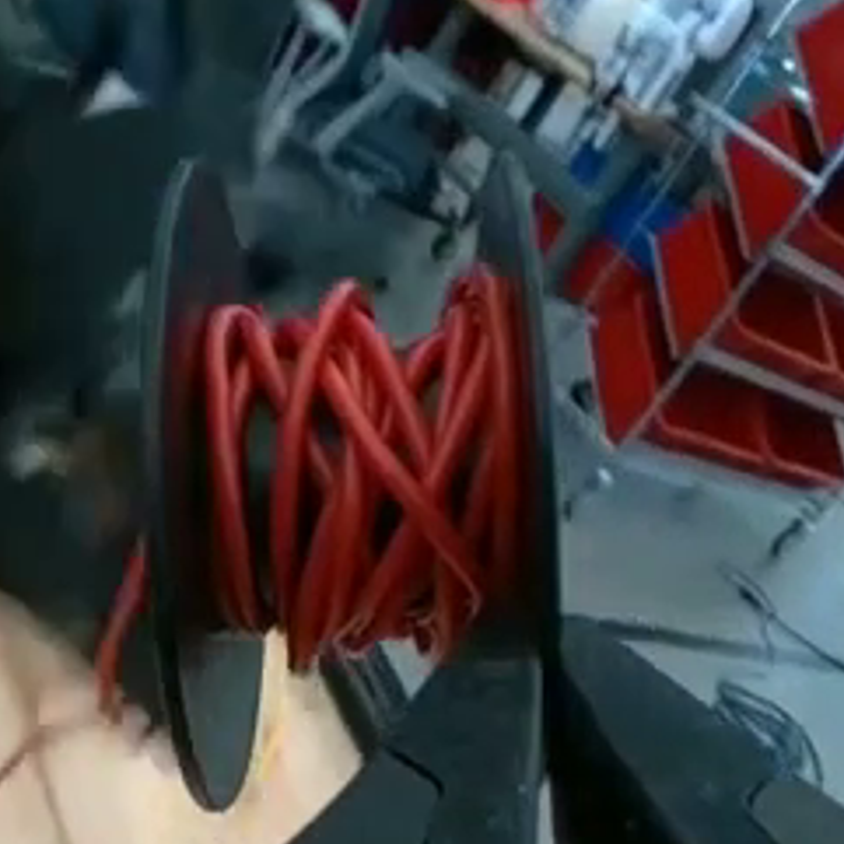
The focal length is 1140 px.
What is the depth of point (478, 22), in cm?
383.2
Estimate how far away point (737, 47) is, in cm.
325.7
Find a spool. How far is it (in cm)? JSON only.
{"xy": [208, 656], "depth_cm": 11.5}
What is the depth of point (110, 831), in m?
0.479
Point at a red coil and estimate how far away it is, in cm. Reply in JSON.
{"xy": [379, 548], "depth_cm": 11.8}
